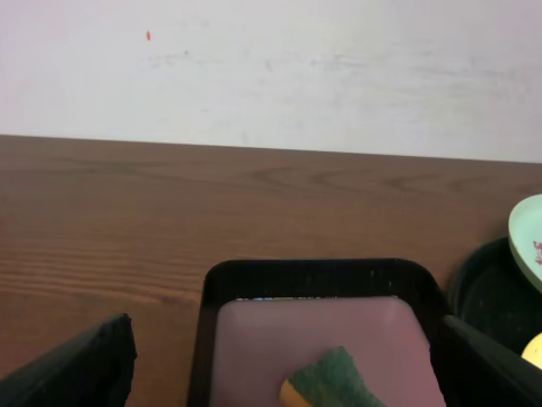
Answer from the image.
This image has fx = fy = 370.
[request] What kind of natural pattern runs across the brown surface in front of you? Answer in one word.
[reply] Woodgrain
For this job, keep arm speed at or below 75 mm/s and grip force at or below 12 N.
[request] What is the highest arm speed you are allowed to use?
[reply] 75 mm/s
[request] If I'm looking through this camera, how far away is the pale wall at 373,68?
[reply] 21.2 inches
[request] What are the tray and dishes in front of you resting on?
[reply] A brown wooden table
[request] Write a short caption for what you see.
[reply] A green and orange object sits in a black-rimmed tray on a brown table, with dishes off to the right.
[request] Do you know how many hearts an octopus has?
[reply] An octopus has three hearts.
